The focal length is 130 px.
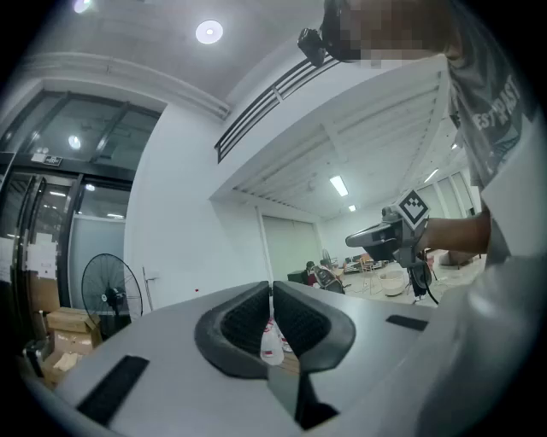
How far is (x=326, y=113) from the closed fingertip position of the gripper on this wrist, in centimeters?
145.6

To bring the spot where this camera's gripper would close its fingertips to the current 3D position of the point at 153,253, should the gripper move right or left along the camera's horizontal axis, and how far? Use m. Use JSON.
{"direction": "left", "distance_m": 1.399}

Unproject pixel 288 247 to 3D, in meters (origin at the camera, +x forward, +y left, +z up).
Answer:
(3.479, -0.470, -0.804)

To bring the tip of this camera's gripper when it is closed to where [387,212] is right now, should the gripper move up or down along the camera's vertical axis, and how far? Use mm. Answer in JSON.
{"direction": "up", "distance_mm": 69}

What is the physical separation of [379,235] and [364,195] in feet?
14.163

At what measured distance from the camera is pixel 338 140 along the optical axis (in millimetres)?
1425

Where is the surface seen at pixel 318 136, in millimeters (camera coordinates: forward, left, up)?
(1455, -612, 1085)

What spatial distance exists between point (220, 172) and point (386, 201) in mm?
5616

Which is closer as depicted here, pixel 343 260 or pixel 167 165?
pixel 167 165

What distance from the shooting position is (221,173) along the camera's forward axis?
177.6 cm

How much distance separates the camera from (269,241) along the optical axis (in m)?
3.007

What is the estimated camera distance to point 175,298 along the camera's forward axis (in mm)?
1186

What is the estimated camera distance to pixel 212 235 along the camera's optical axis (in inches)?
72.66

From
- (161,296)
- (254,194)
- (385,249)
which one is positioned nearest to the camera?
(385,249)

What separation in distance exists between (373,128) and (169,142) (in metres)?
3.191

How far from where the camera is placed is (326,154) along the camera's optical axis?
180.0cm

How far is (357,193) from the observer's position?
3.296 meters

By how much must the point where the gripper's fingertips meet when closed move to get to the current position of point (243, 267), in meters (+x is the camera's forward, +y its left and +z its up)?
(1.947, 0.482, -0.766)

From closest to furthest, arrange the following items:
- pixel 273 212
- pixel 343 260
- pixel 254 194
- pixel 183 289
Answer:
pixel 183 289
pixel 254 194
pixel 273 212
pixel 343 260

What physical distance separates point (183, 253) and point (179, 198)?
0.792 meters

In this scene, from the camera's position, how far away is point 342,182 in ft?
6.661

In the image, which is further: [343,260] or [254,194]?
[343,260]

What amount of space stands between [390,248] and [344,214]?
5.509 m

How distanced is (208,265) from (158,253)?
683mm

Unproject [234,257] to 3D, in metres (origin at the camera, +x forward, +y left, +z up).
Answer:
(2.006, 0.599, -0.628)

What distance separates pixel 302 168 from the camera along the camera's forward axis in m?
2.094
